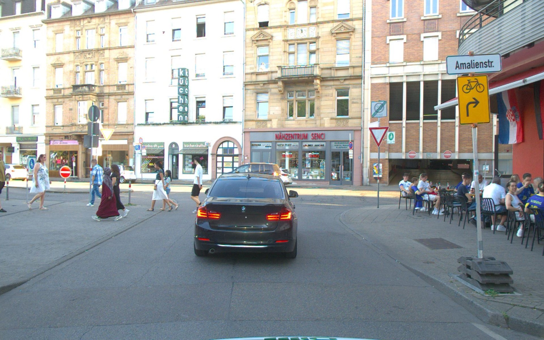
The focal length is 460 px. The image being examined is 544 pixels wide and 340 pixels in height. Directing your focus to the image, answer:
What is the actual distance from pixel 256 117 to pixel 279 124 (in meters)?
2.33

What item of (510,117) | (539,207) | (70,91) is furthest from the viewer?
(70,91)

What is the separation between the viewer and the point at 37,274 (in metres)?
6.74

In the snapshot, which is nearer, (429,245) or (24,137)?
(429,245)

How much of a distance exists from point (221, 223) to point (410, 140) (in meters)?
31.6

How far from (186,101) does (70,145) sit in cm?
1497

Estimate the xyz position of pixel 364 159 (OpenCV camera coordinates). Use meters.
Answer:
(7.17, -0.63, 37.44)

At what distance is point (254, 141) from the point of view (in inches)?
1610

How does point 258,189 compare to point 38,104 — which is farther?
point 38,104

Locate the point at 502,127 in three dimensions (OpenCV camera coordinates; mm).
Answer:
(6423, -1076, 13005)

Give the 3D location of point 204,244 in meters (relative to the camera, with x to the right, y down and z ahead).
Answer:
(-1.11, 1.14, 7.12)

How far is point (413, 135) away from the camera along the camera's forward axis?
3636cm

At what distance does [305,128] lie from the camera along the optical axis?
3904 centimetres

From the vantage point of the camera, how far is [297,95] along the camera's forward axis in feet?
131

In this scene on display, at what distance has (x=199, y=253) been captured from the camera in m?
7.58

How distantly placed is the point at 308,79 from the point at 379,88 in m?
5.91

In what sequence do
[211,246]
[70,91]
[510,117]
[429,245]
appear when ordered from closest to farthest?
[211,246] → [429,245] → [510,117] → [70,91]

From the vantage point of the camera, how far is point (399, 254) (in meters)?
8.77

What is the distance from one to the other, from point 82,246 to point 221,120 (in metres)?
33.4

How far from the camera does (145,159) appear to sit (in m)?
45.5

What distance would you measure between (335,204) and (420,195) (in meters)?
5.07

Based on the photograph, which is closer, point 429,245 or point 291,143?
point 429,245

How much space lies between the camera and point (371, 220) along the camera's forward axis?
44.7ft
